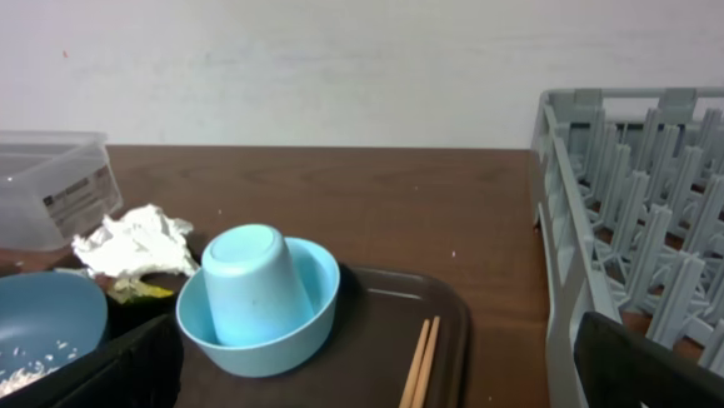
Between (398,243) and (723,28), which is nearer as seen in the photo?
(398,243)

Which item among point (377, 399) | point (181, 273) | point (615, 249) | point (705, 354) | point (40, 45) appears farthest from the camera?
point (40, 45)

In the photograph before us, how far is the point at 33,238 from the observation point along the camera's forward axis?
455 mm

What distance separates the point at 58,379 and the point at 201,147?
2.294 ft

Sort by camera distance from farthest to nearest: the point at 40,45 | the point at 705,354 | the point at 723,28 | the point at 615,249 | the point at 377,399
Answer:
the point at 40,45
the point at 723,28
the point at 615,249
the point at 377,399
the point at 705,354

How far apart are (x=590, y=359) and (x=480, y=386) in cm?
20.5

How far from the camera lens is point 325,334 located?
0.306 meters

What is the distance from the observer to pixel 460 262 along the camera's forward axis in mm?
383

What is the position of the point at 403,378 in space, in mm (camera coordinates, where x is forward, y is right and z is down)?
(279, 29, 120)

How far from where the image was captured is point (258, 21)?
582 millimetres

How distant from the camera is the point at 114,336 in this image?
33.6cm

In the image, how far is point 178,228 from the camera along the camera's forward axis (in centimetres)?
42.7

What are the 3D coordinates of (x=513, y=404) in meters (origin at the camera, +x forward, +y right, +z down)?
(0.257, 0.097, 0.128)

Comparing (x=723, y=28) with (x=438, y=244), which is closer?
(x=438, y=244)

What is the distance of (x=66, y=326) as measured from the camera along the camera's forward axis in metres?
0.340

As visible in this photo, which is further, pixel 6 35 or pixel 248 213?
pixel 6 35

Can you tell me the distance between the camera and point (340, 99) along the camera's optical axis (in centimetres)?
61.5

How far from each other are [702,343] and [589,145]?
272 mm

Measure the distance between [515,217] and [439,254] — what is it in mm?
107

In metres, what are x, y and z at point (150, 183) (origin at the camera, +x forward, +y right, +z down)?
(0.601, -0.311, -0.031)

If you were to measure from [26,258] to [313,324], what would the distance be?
0.382m

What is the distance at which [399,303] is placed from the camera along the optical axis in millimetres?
339

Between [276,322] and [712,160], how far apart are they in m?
0.502
